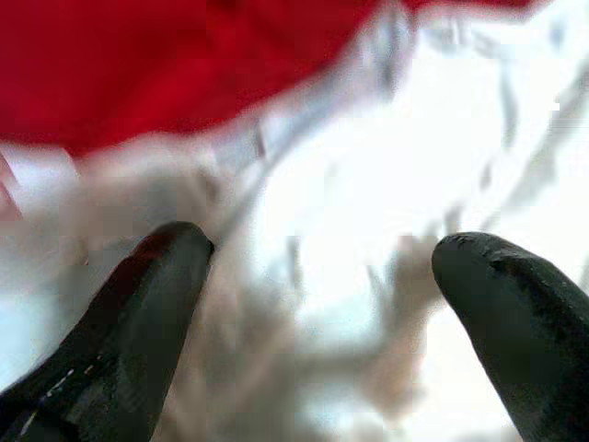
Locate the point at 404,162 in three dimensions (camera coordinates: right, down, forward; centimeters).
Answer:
(3.9, -1.9, 13.0)

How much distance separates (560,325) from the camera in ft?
0.205

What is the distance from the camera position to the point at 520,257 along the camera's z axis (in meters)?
0.077

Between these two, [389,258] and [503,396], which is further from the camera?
[389,258]

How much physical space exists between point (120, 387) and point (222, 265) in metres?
0.045

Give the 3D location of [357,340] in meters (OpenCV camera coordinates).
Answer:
(0.018, 0.035, 0.105)

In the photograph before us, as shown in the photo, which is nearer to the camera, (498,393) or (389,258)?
(498,393)

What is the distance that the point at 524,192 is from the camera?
119mm

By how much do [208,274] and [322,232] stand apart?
0.113 ft

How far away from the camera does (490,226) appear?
11.4 cm

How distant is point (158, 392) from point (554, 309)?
0.074 metres

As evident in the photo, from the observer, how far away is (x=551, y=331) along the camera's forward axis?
6.4 centimetres

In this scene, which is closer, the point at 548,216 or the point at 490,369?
the point at 490,369

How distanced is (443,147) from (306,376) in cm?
9.2

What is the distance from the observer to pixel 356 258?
0.107m

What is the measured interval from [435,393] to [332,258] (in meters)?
0.046

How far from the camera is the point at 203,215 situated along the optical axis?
0.107 meters

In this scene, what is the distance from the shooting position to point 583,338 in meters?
0.059

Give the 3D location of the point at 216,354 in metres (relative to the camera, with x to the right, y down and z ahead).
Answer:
(-0.020, 0.035, 0.096)

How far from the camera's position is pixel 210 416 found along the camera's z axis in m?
0.091
